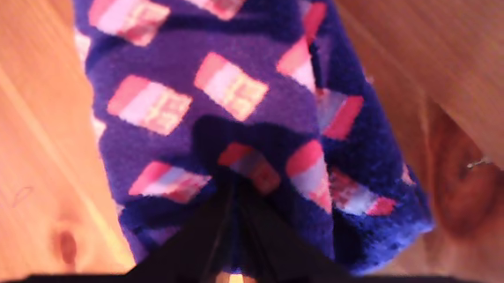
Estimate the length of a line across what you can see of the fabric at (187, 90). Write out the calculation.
Physical size ≈ 8.2 cm
Edges: (94, 116), (352, 47)
Size in pixels = sqrt((352 - 94)^2 + (116 - 47)^2) = 267 px
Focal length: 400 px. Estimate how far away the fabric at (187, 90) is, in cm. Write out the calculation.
Distance from the camera = focal length * physical size / size in pixels = 400 * 8.2 / 267 = 12.3 cm
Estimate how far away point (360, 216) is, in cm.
11.6
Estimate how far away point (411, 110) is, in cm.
13.2
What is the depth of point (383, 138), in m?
0.11
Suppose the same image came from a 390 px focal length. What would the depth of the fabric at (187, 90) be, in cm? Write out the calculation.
Distance from the camera = focal length * physical size / size in pixels = 390 * 8.2 / 267 = 12.0 cm
